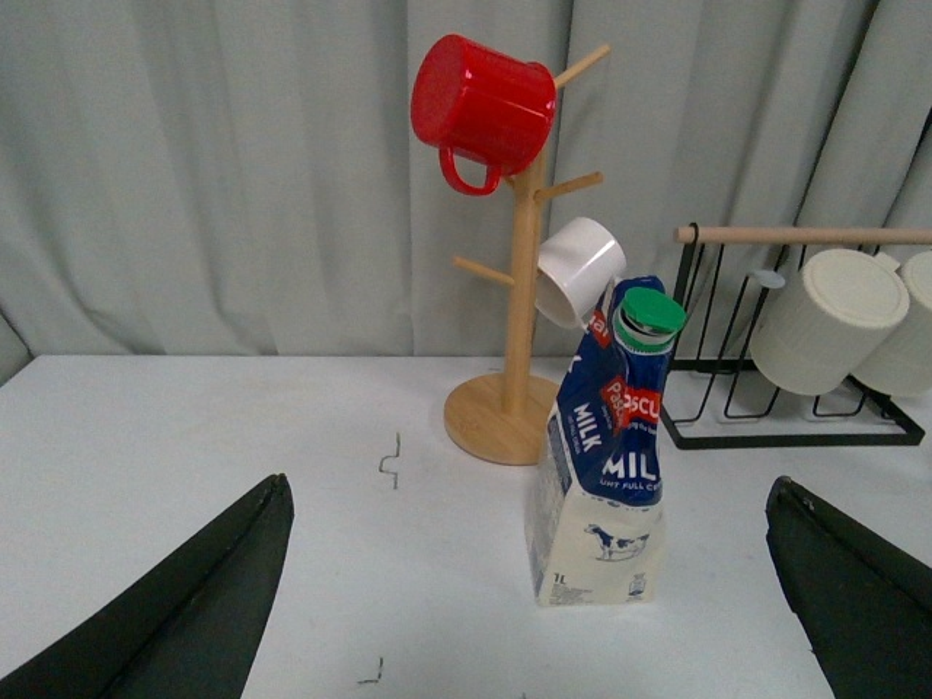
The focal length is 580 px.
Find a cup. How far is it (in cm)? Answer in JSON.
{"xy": [484, 105], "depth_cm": 34.4}
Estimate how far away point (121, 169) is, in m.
0.477
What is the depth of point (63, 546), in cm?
40.4
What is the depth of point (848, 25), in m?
0.441
